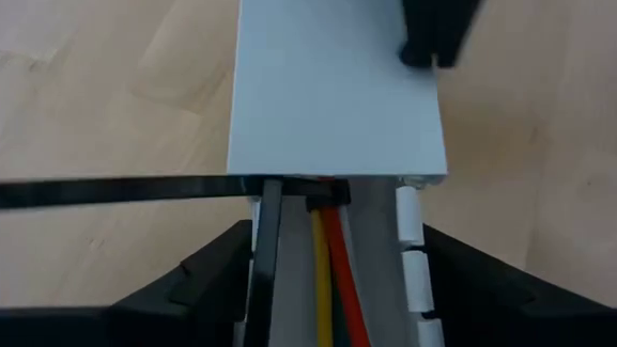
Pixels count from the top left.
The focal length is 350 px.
Operator: Which one's further back, the surface at (x=147, y=262) or the surface at (x=73, y=80)? Answer in JSON.
Robot: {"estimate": "surface at (x=73, y=80)"}
Operator: Would the surface at (x=128, y=106) be more than 30cm from the camera in this shot? Answer in JSON.
Robot: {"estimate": false}
Operator: Measured from the camera, is the surface at (x=1, y=54) farther than the surface at (x=594, y=100)? Answer in JSON.
Robot: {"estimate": true}
